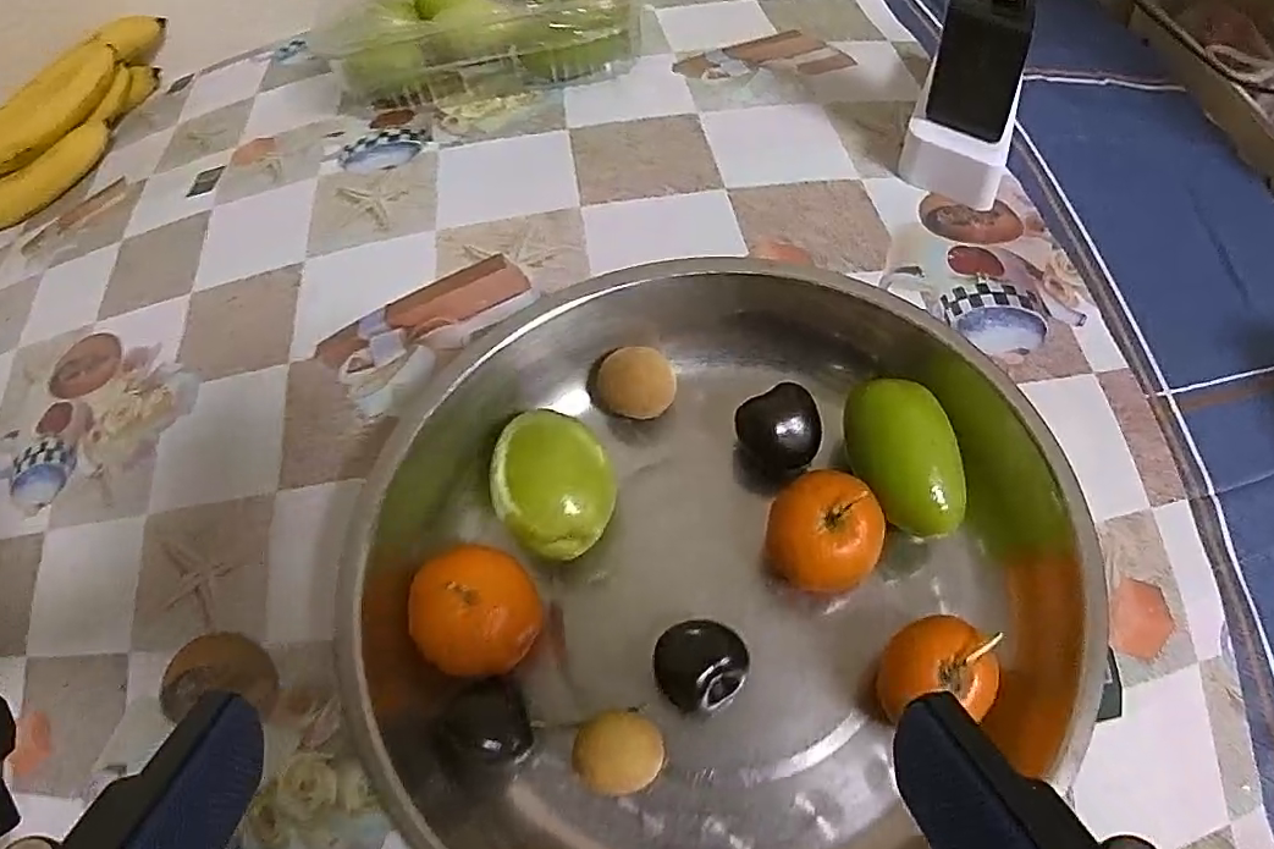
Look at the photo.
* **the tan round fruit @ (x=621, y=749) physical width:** 27 millimeters.
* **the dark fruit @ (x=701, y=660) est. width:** 28 millimeters.
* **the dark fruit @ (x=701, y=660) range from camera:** 209 millimeters.
